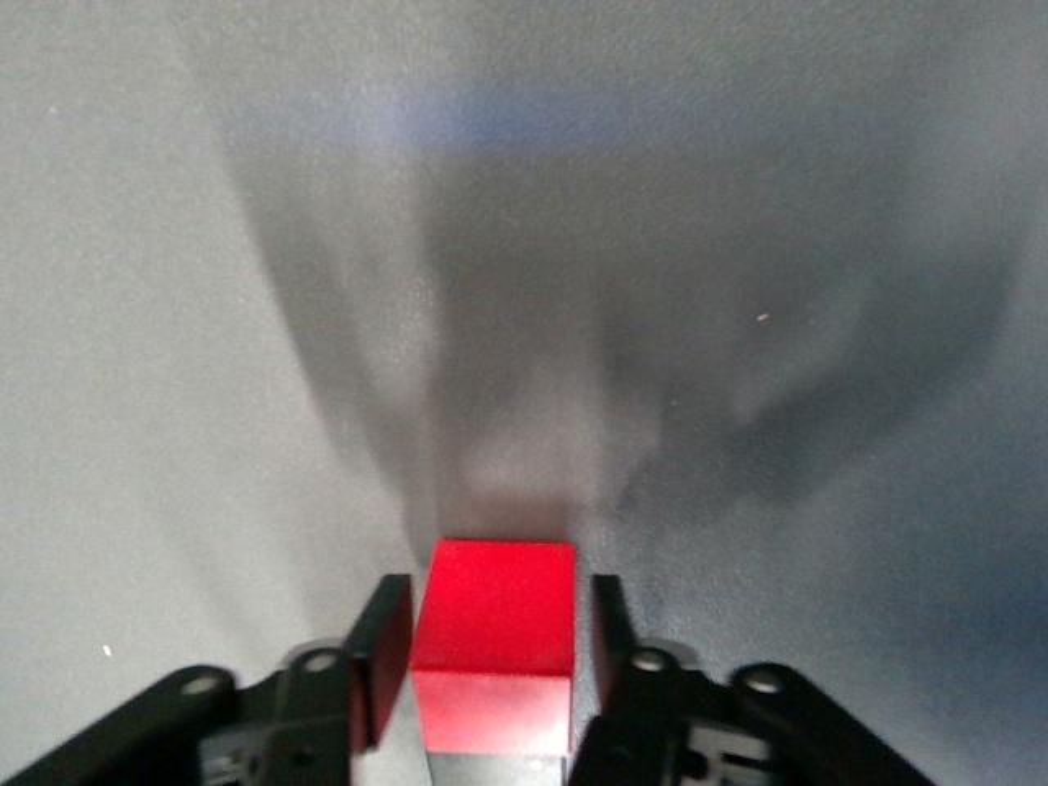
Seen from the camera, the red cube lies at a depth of 13.4 centimeters.
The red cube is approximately 3.3 centimeters in width.
